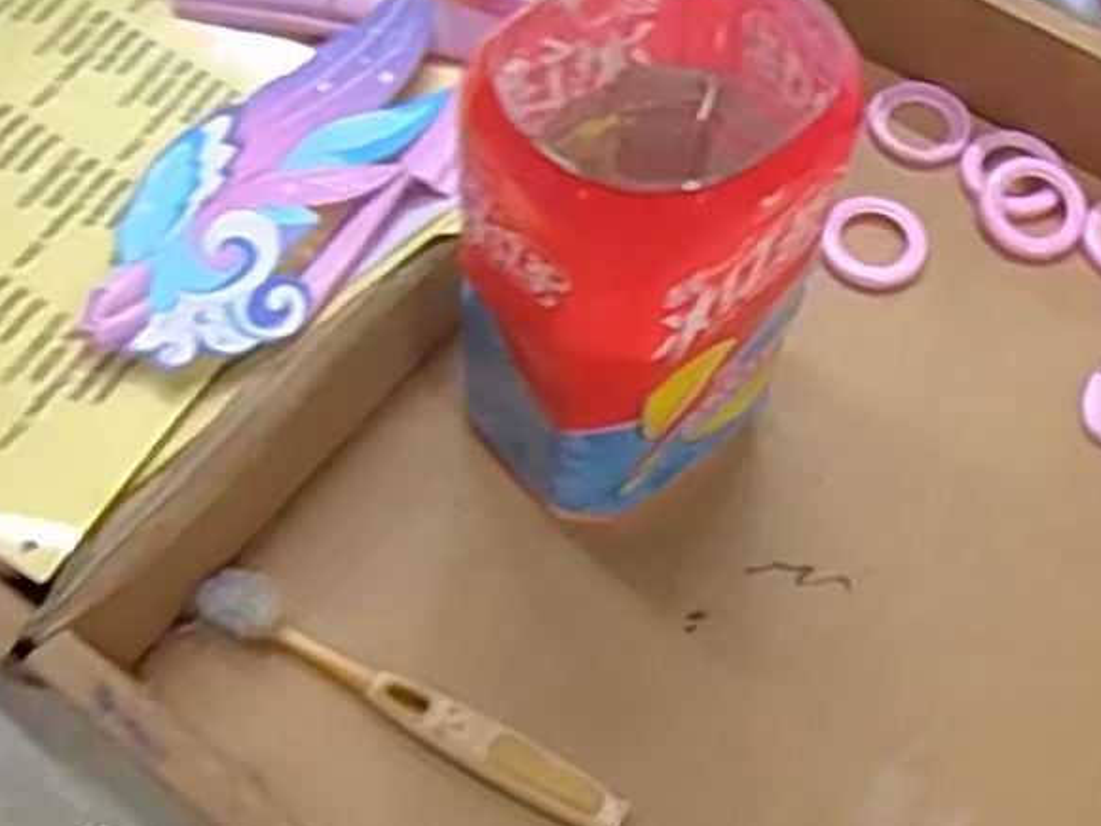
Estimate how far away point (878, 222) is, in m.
0.47
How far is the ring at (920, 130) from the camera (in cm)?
50.0
